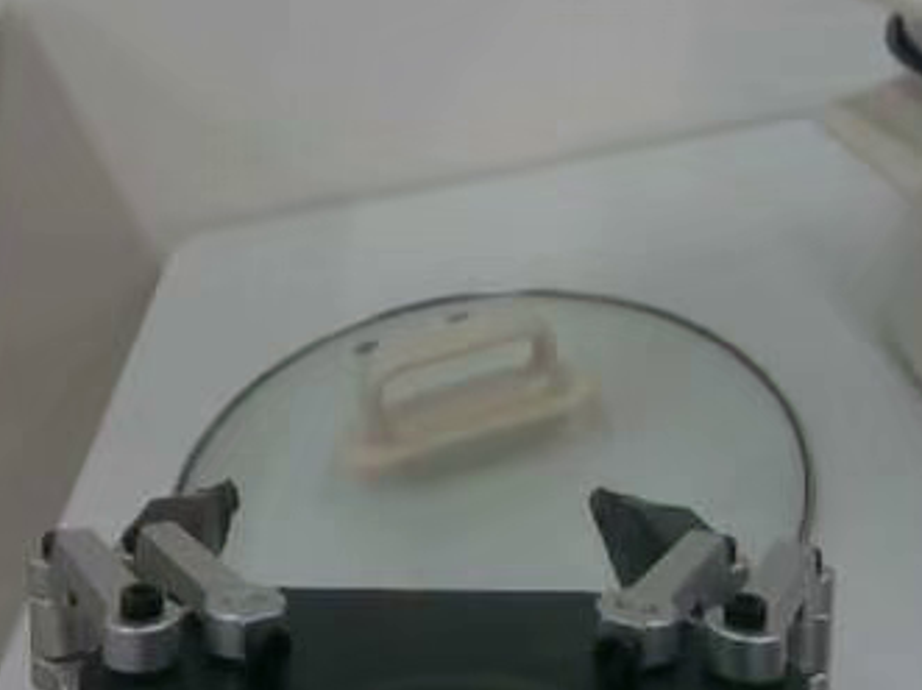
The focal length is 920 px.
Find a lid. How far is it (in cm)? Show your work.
Location: (419, 446)
Edge pixels: (201, 440), (803, 440)
Size in the image = 803 - 201 = 602 px
Actual size ~ 28.3 cm
Distance = focal length * actual size / size in the image = 920 * 28.3 / 602 = 43.2 cm
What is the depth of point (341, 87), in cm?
66.0
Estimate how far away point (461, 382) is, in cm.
40.7
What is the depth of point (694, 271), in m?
0.520
